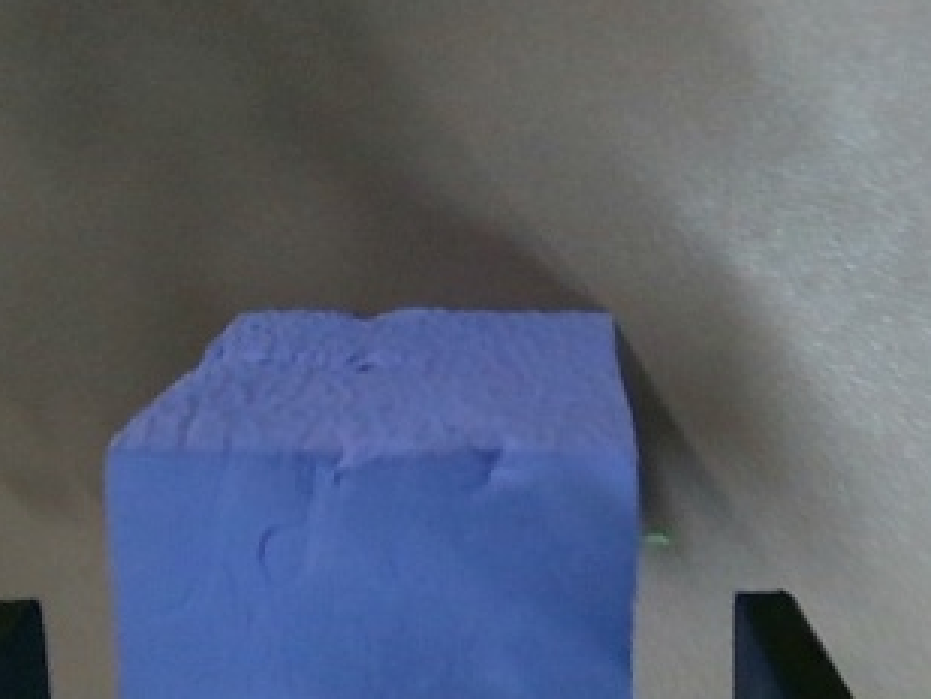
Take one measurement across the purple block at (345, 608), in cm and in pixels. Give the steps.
Real size ~ 5.6 cm
Edge pixels: (119, 610), (631, 606)
Size in the image = sqrt((631 - 119)**2 + (610 - 606)**2) = 512 px
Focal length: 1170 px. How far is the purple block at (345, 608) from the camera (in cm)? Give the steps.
Depth = focal length * real size / size in the image = 1170 * 5.6 / 512 = 12.8 cm
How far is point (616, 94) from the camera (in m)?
0.17
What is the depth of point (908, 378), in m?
0.17
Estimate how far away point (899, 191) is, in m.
0.17
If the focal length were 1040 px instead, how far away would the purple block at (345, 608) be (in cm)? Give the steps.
Depth = focal length * real size / size in the image = 1040 * 5.6 / 512 = 11.4 cm
